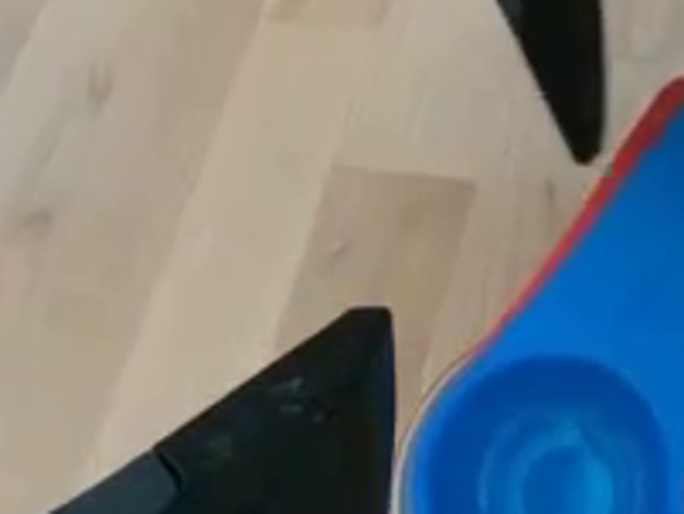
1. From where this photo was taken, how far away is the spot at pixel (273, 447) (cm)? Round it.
Around 8 cm
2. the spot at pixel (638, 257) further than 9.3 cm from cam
Yes
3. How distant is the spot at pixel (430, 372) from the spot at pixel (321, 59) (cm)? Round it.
Around 12 cm
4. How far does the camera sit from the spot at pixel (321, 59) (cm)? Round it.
Around 37 cm
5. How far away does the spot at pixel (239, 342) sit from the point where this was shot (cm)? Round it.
Around 34 cm
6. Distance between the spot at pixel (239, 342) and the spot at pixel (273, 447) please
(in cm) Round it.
Around 26 cm
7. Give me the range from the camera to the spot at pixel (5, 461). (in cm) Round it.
Around 35 cm
